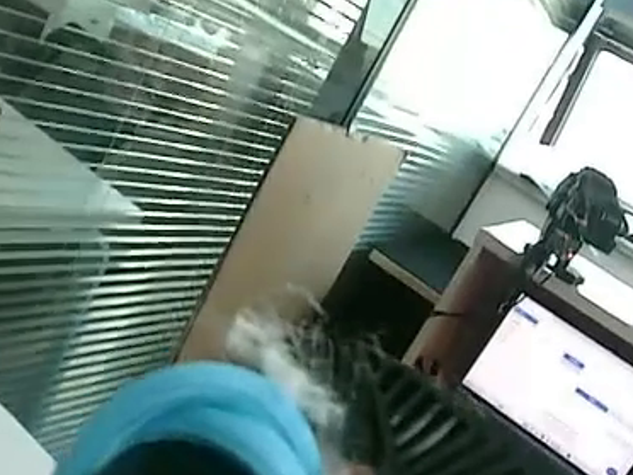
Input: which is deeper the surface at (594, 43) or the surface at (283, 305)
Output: the surface at (594, 43)
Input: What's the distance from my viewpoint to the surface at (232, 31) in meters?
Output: 1.05 metres
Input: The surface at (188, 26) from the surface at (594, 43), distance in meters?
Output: 1.32 metres
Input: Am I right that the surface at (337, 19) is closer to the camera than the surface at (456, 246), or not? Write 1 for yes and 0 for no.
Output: 1
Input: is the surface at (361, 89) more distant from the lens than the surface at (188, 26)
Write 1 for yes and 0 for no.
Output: 1
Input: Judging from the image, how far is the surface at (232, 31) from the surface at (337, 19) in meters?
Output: 0.22 metres
